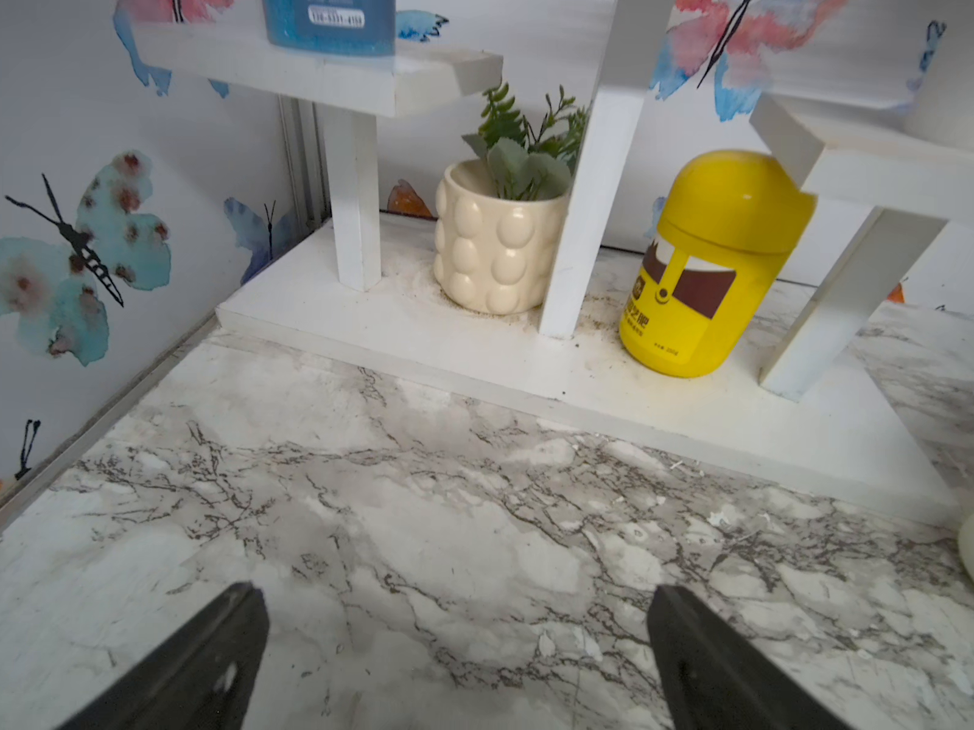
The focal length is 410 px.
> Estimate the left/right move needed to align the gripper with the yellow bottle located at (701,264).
right: 5.5 in
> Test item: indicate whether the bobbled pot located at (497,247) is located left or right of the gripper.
right
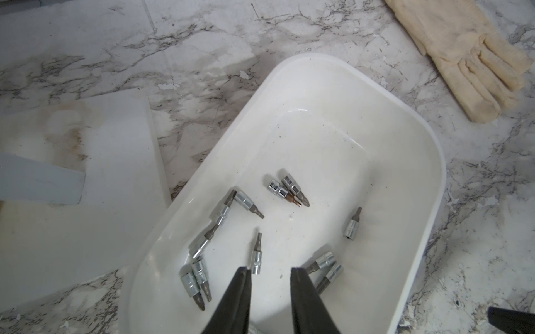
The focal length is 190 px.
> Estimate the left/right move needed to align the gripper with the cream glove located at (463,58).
right: 10.4 in
